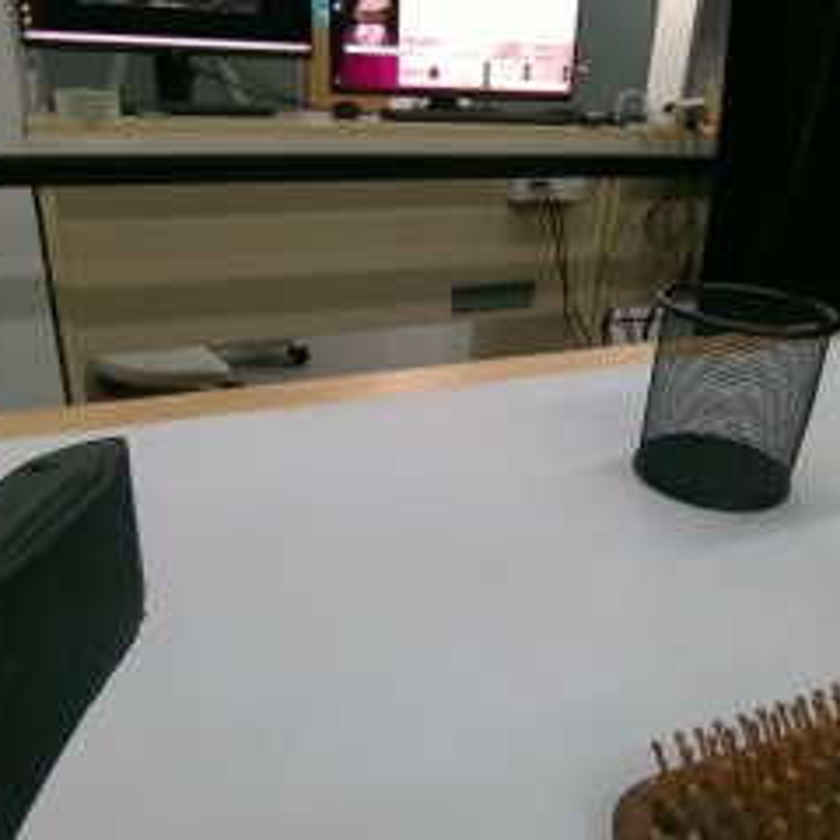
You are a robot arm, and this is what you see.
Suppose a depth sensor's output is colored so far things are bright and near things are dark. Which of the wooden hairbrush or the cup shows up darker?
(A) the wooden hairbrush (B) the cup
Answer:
A
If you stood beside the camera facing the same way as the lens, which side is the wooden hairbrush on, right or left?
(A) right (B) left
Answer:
A
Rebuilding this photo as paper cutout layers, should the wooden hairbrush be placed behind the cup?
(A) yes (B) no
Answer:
B
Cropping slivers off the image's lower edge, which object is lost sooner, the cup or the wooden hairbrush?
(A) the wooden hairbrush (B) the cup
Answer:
A
